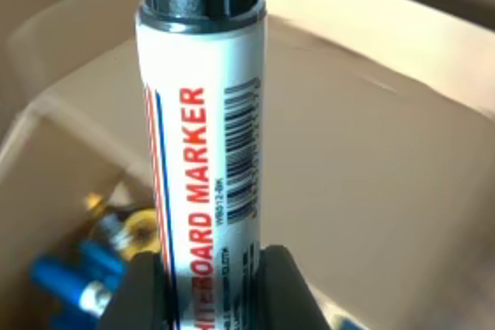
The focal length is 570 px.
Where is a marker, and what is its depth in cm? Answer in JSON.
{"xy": [201, 15], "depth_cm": 6.4}
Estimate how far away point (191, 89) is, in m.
0.067
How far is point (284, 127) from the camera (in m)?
0.263
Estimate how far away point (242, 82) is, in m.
0.067
